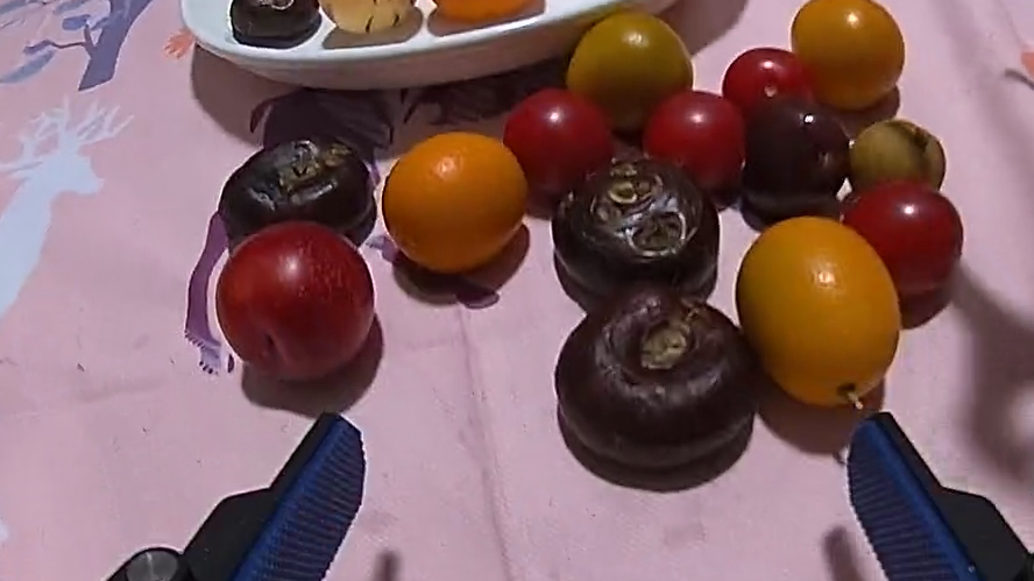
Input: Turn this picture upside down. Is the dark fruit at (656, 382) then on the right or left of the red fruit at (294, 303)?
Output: left
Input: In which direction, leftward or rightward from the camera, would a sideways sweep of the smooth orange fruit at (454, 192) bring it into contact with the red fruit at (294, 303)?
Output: leftward
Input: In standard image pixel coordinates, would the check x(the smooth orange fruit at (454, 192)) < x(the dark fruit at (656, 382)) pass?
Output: yes
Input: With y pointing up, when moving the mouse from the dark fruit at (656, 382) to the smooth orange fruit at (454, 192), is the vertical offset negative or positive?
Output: positive
